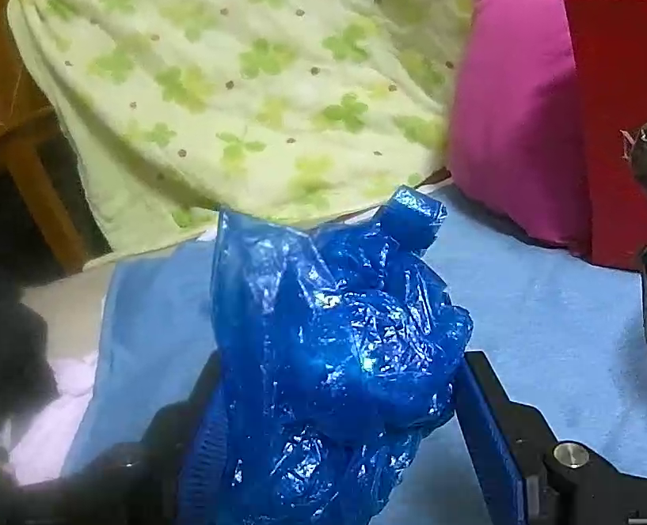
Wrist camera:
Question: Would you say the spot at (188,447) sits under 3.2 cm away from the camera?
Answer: Nope.

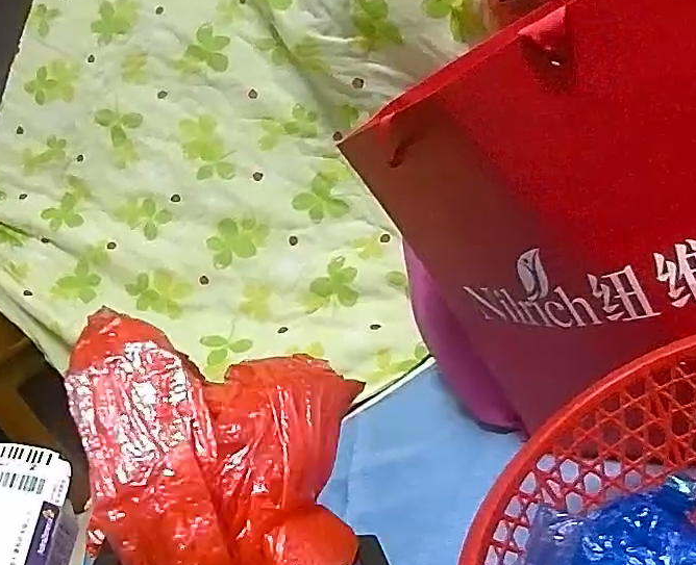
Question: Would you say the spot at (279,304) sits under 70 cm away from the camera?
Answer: Nope.

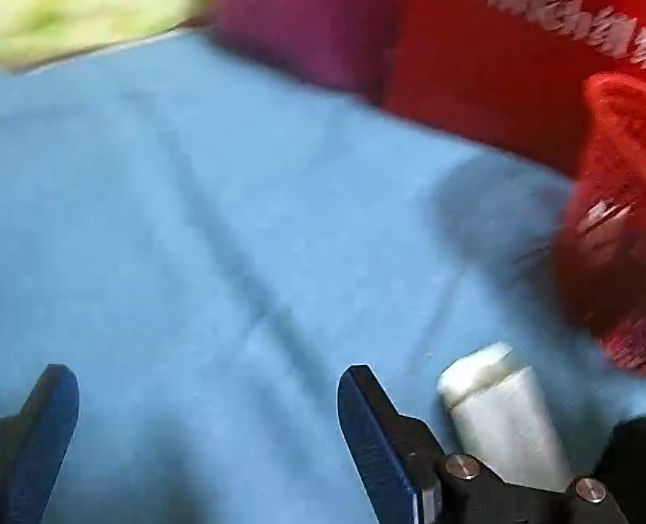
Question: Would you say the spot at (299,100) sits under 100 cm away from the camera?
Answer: Yep.

